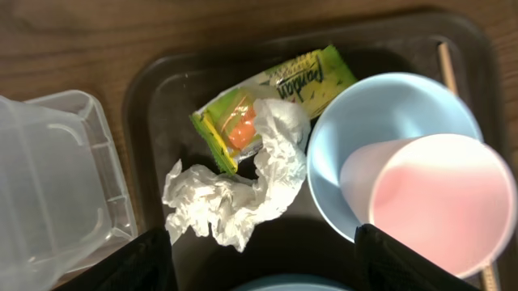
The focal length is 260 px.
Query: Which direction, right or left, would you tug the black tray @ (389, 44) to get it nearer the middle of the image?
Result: Left.
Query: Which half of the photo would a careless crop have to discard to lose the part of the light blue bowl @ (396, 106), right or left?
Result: Right.
